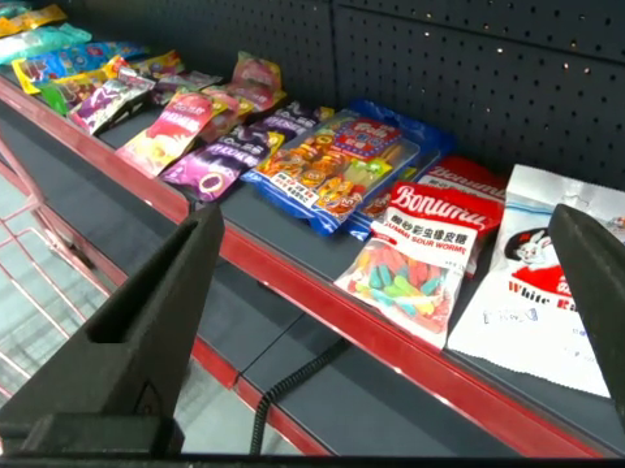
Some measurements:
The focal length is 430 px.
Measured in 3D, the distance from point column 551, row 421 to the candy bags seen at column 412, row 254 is 19.3 centimeters.
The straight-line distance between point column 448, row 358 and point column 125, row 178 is 54.4 centimeters.
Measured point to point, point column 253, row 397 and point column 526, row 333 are 60.4 centimeters apart.
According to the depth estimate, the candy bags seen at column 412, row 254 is 44.0 centimeters from the camera.
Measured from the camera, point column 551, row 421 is 33.5 centimeters away.
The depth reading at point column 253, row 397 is 83.9 centimeters.
